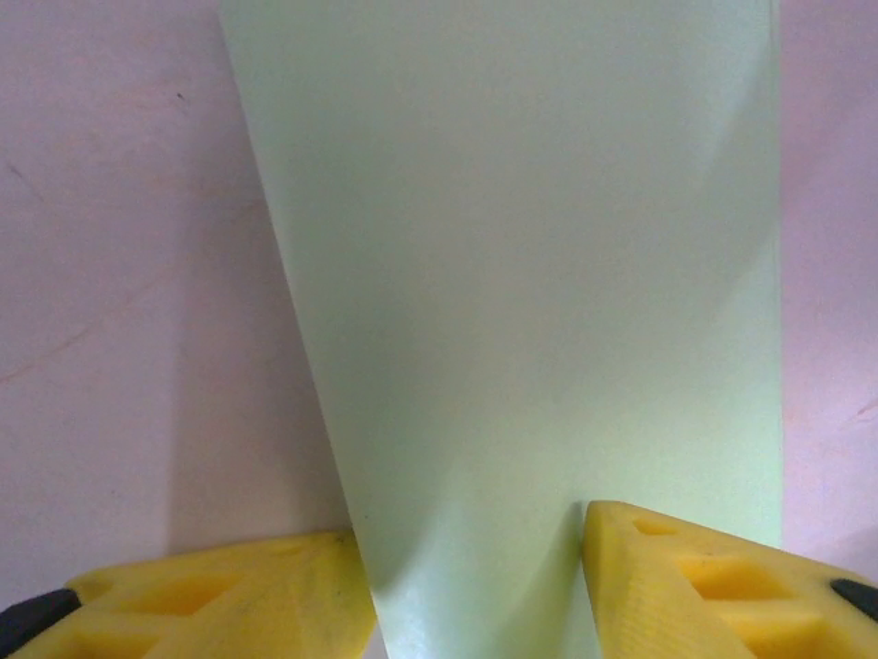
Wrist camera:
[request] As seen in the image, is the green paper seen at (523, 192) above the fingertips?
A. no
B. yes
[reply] B
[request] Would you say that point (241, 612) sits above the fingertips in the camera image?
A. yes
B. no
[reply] B
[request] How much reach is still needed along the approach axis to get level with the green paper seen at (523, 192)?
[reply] 0.008 meters.
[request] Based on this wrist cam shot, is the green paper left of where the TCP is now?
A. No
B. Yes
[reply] A
